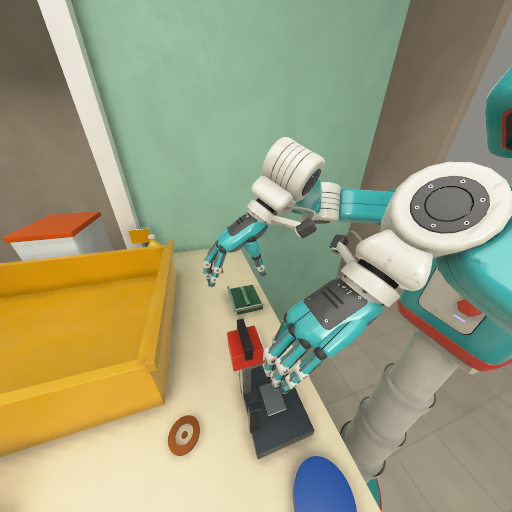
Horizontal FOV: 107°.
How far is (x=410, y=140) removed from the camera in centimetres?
176.3

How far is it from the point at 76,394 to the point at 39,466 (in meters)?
0.18

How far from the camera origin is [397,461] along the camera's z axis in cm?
108.6

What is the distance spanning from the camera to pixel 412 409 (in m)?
0.48

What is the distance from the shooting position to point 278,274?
1578 mm

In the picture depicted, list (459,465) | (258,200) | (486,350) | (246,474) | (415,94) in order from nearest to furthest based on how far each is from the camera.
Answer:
1. (258,200)
2. (486,350)
3. (246,474)
4. (459,465)
5. (415,94)

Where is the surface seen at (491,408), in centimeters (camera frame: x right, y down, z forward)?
(164.6, 106.6, 131.7)

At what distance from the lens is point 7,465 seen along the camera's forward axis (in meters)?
0.40

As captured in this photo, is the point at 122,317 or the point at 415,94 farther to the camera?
the point at 415,94

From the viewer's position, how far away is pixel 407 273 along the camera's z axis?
12.4cm

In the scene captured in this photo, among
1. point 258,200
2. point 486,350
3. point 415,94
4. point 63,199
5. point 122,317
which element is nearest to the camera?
point 258,200

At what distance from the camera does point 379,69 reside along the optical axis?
1078mm

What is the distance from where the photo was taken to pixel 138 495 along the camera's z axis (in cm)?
36.4

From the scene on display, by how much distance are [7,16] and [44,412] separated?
2.55 metres

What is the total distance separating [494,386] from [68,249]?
2.93 m

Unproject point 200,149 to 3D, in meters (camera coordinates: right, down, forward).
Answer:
(-0.294, -0.564, 0.998)

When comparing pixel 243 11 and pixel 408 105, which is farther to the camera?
pixel 408 105

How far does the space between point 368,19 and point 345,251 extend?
4.894ft

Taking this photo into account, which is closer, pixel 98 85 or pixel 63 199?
pixel 98 85

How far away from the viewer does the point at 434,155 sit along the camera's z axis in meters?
1.61

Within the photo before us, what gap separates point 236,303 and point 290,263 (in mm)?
862

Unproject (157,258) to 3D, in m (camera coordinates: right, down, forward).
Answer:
(-0.488, 0.012, 0.933)

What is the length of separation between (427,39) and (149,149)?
7.815ft
